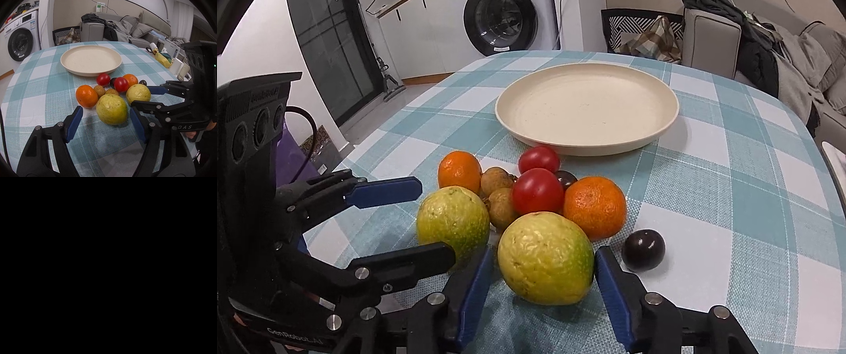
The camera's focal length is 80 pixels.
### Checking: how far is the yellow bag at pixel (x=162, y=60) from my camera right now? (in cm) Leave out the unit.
52.6

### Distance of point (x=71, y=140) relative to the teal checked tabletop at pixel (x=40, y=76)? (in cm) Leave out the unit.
20.4

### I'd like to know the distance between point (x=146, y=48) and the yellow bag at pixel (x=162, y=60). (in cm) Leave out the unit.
29.0

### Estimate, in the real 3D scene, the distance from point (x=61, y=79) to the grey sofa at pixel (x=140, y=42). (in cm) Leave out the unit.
136.2

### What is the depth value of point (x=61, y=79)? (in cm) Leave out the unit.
19.7

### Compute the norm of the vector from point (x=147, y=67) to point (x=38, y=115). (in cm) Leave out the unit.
38.5

